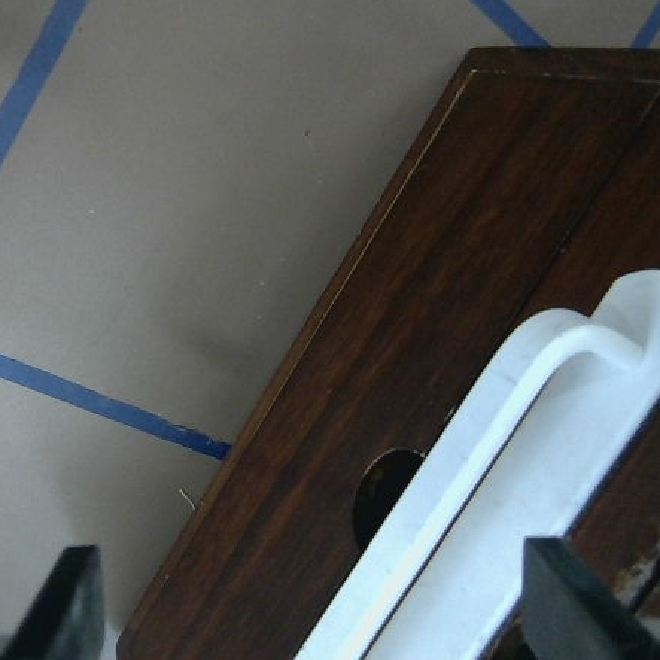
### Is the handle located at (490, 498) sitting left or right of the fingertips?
Right!

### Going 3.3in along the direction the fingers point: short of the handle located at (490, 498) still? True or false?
False

